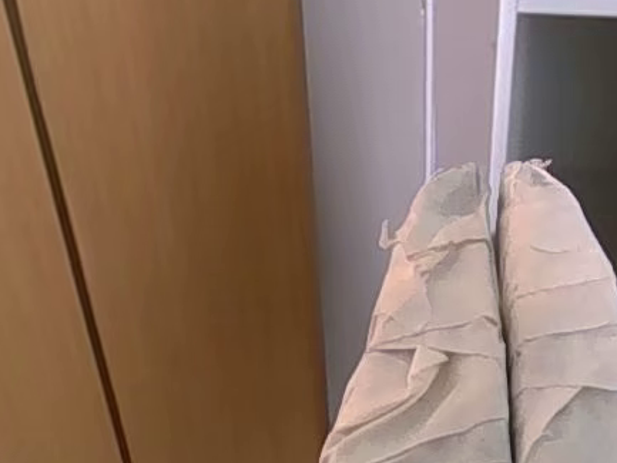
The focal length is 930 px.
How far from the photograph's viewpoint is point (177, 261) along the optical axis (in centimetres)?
65.5

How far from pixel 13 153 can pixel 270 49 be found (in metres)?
0.188

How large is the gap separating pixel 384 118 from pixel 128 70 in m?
0.219

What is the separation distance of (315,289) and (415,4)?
8.47 inches

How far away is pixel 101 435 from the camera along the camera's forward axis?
0.772m

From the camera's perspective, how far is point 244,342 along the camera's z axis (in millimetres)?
689

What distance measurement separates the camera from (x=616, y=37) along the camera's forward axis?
817 millimetres

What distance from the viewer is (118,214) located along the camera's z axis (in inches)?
25.18

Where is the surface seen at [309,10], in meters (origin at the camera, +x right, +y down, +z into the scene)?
(0.002, -0.158, 0.675)

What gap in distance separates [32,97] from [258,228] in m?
0.163

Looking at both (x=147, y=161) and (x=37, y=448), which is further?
(x=37, y=448)

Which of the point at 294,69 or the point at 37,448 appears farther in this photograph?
the point at 37,448

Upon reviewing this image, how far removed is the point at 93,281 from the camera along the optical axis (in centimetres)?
67.6

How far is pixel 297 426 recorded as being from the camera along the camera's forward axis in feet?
2.439

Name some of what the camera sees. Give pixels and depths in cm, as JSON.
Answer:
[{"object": "door", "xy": [128, 97], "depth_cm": 58.8}]

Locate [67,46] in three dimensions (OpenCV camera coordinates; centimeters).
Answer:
(-14.3, -11.0, 57.5)

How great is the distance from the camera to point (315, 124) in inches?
28.65
